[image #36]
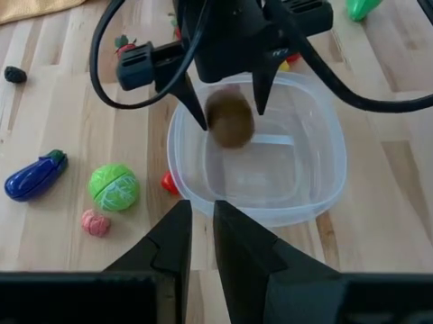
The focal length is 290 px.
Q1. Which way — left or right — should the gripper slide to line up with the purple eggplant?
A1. Left.

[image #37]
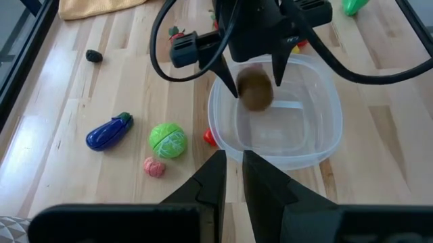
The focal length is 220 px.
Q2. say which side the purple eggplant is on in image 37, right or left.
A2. Left.

